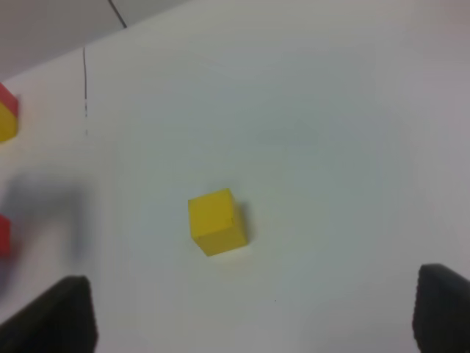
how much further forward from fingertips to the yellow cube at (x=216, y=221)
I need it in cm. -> Roughly 24.6 centimetres.
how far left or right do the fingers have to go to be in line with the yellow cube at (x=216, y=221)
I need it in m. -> 0.019 metres to the left.
